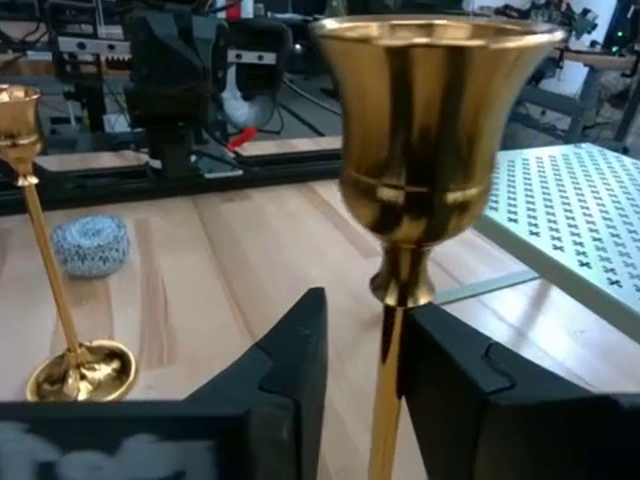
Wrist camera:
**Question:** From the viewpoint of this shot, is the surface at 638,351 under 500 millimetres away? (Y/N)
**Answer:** Y

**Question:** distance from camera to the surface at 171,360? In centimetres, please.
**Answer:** 31.6 centimetres

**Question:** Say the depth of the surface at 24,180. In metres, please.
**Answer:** 0.219 metres

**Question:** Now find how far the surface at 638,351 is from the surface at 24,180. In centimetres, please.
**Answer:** 45.9 centimetres

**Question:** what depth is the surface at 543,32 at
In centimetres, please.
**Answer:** 6.3 centimetres

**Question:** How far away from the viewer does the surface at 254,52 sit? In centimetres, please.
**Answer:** 37.9 centimetres

